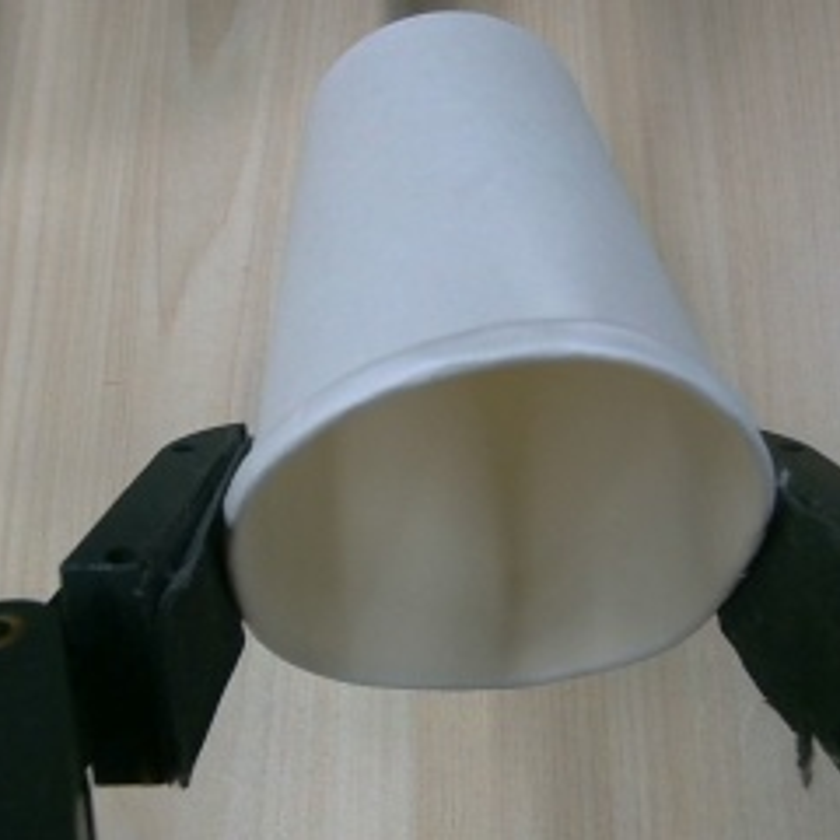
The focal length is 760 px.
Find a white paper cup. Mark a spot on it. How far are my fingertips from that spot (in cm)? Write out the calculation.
Where the fingertips would meet: at (481, 470), depth ~ 11.4 cm
White paper cup: at (502, 498), depth ~ 7.5 cm
Forward = object depth - fingertip depth = 7.5 - 11.4 = -3.9 cm
Right of the fingertips ~ -0.1 cm
Down from the fingertips ~ 0.0 cm
Straight-line distance = sqrt(forward**2 + right**2 + down**2) = sqrt((-3.9)**2 + (-0.1)**2 + 0.0**2) = 3.9 cm
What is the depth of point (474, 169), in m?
0.08
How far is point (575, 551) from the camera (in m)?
0.08
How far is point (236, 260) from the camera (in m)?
0.21
